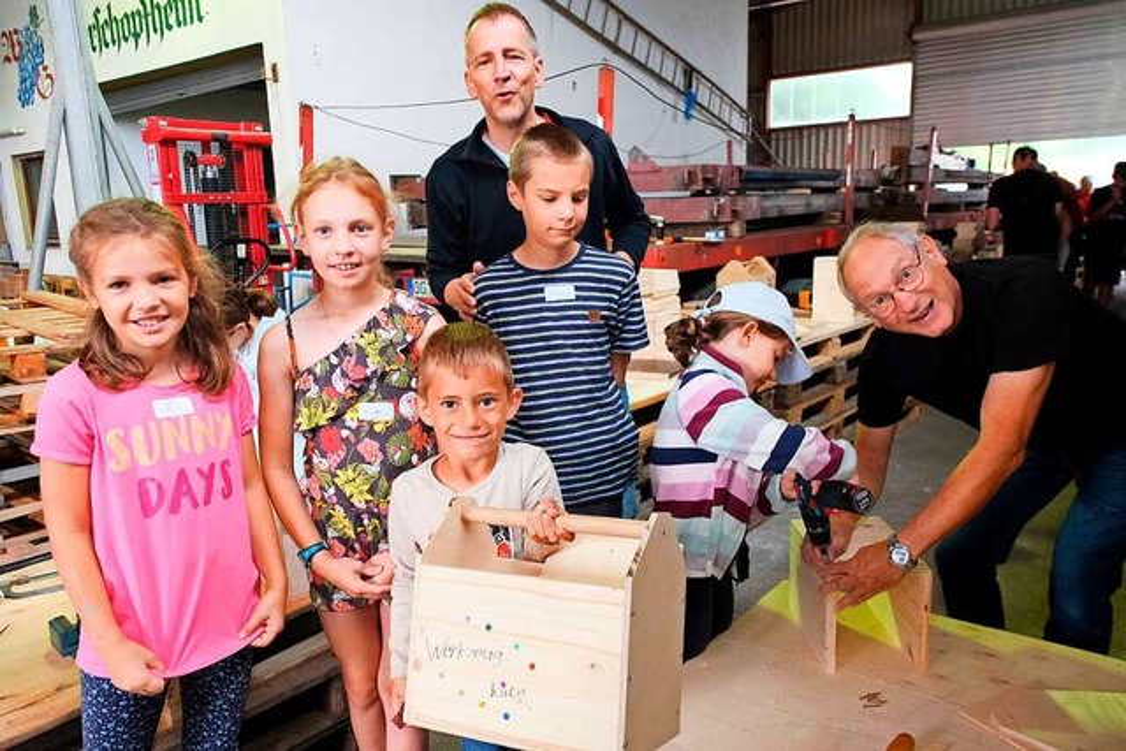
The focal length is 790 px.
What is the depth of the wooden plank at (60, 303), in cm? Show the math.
Opposite edges: (23, 293), (91, 310)
Real span ~ 39.8 cm
Span in pixels = sqrt((91 - 23)**2 + (310 - 293)**2) = 70 px
Depth = focal length * real span / span in pixels = 790 * 39.8 / 70 = 449.2 cm
